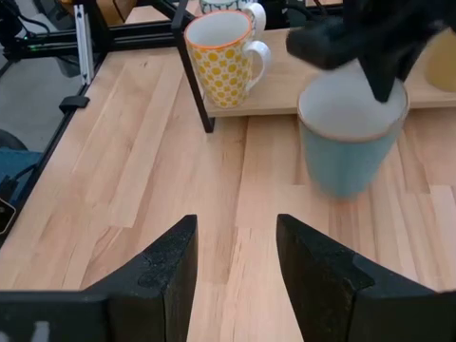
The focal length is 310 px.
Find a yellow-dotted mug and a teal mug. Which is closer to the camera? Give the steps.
Yellow-dotted mug: pixel (227, 80), depth ≈ 40.0 cm
Teal mug: pixel (351, 123), depth ≈ 28.4 cm
Depths: 28.4 < 40.0
Closer to the camera: teal mug
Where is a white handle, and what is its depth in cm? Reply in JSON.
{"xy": [256, 47], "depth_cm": 36.8}
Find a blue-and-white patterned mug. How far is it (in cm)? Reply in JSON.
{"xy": [255, 13], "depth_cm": 41.6}
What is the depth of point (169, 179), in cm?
45.7
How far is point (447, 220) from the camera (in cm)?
34.8
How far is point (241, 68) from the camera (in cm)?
39.0
